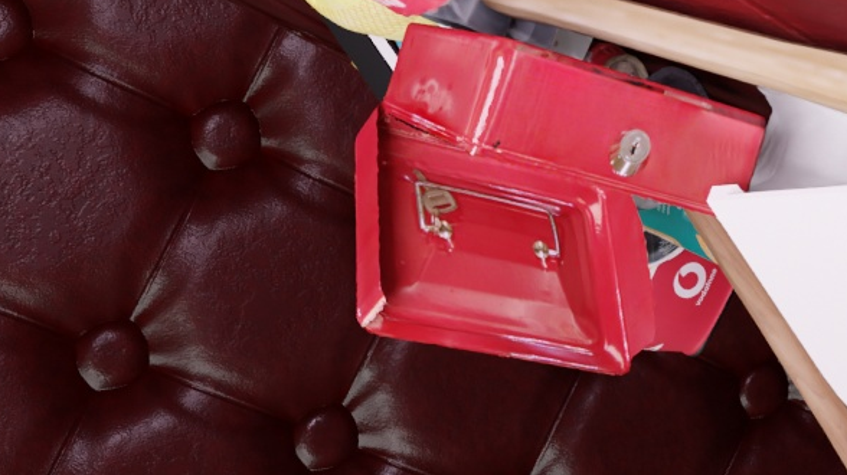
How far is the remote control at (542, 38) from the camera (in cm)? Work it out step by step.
Opposite edges: (509, 30), (588, 55)
Actual size across the line of sight ≈ 4.9 cm
Apparent size = sqrt((588 - 509)^2 + (55 - 30)^2) = 83 px
Focal length ≈ 1320 px
Distance from the camera = focal length * actual size / apparent size = 1320 * 4.9 / 83 = 77.9 cm
